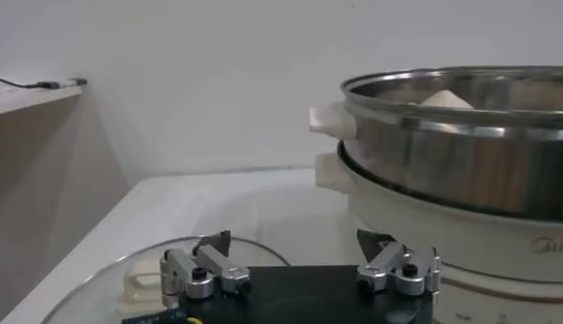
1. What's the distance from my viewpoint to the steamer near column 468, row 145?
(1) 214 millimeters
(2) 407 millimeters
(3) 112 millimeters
(1) 214 millimeters
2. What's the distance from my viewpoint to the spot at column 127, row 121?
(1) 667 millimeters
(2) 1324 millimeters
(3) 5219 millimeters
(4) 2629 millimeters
(1) 667 millimeters
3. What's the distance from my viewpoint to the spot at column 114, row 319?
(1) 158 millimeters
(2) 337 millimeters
(2) 337 millimeters
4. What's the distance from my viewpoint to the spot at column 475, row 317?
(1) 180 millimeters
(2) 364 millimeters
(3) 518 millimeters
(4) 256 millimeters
(4) 256 millimeters
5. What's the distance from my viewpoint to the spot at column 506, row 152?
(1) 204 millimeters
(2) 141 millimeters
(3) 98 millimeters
(1) 204 millimeters
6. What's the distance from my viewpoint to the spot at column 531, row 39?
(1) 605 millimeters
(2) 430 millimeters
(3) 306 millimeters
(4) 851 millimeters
(1) 605 millimeters
